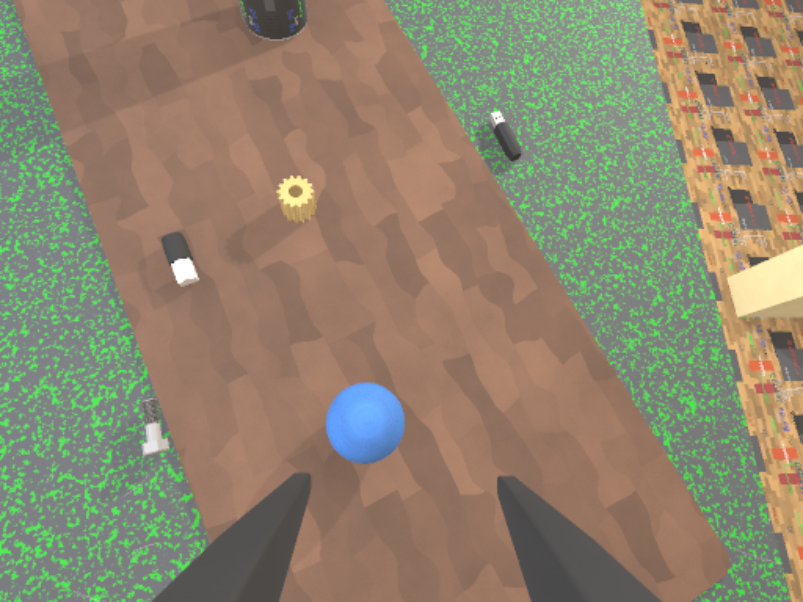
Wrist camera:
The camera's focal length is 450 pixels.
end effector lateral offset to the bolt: left 15 centimeters
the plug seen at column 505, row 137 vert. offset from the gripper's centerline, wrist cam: up 17 centimeters
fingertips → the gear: 21 centimeters
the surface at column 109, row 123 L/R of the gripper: left
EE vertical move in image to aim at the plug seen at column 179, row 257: up
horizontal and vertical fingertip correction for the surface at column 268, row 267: left 9 centimeters / up 6 centimeters
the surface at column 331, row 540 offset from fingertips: left 4 centimeters / down 9 centimeters / forward 11 centimeters
